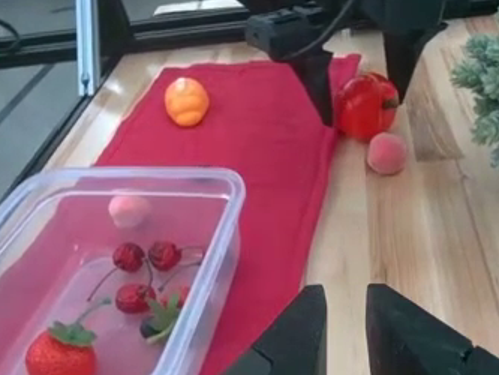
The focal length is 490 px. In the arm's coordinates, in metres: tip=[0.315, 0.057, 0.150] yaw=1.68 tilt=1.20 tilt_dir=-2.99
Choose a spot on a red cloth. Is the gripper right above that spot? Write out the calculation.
Red cloth: pixel (262, 135)
Spot straight below the gripper: below the image
Gap right in the image ≈ -0.063 m
Gap up in the image ≈ 0.330 m
Image right, in the arm's axes = (cos(yaw), sin(yaw)) = (cos(1.68), sin(1.68)) = (-0.109, 0.994)
Image up, in the arm's axes = (-sin(yaw), cos(yaw)) = (-0.994, -0.109)
Move = gap right × image right + gap up × image up = -0.063 × (-0.109, 0.994) + 0.330 × (-0.994, -0.109) = (-0.321, -0.099) m
Target = tip + move = (0.315, 0.057) + (-0.321, -0.099) = (-0.006, -0.042) m
Length of the move = √((-0.321)² + (-0.099)²) = 0.336 m
Lined up (within 0.02 m)? 0.336 ≥ 0.02, so no
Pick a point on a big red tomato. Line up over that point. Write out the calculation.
Big red tomato: pixel (369, 93)
Spot straight below the gripper: below the image
Gap right in the image ≈ 0.038 m
Gap up in the image ≈ 0.317 m
Image right, in the arm's axes = (cos(yaw), sin(yaw)) = (cos(1.68), sin(1.68)) = (-0.109, 0.994)
Image up, in the arm's axes = (-sin(yaw), cos(yaw)) = (-0.994, -0.109)
Move = gap right × image right + gap up × image up = 0.038 × (-0.109, 0.994) + 0.317 × (-0.994, -0.109) = (-0.319, 0.003) m
Target = tip + move = (0.315, 0.057) + (-0.319, 0.003) = (-0.004, 0.060) m
Length of the move = √((-0.319)² + 0.003²) = 0.319 m
Already lined up (within 0.02 m)? 0.319 ≥ 0.02, so no
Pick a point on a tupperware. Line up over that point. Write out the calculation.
Tupperware: pixel (23, 275)
Spot straight below the gripper: below the image
Gap right in the image ≈ -0.215 m
Gap up in the image ≈ 0.149 m
Image right, in the arm's axes = (cos(yaw), sin(yaw)) = (cos(1.68), sin(1.68)) = (-0.109, 0.994)
Image up, in the arm's axes = (-sin(yaw), cos(yaw)) = (-0.994, -0.109)
Move = gap right × image right + gap up × image up = -0.215 × (-0.109, 0.994) + 0.149 × (-0.994, -0.109) = (-0.125, -0.230) m
Target = tip + move = (0.315, 0.057) + (-0.125, -0.230) = (0.190, -0.173) m
Length of the move = √((-0.125)² + (-0.230)²) = 0.262 m
Already lined up (within 0.02 m)? 0.262 ≥ 0.02, so no
